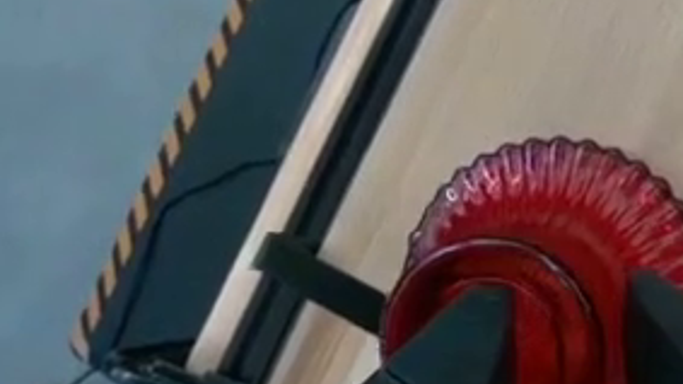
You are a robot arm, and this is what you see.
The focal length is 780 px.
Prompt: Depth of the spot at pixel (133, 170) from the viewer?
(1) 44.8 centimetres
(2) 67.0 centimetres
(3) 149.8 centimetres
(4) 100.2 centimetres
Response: (3)

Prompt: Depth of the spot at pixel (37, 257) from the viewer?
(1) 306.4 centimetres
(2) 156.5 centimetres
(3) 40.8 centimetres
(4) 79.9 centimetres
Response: (2)

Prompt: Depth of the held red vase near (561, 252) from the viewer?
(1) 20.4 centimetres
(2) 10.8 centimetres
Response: (2)

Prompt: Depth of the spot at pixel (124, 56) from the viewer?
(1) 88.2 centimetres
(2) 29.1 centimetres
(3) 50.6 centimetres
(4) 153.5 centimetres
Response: (4)

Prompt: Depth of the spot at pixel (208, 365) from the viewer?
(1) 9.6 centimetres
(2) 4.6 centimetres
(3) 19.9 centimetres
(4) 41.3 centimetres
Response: (4)

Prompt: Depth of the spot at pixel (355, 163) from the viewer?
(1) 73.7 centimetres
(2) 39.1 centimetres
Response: (2)

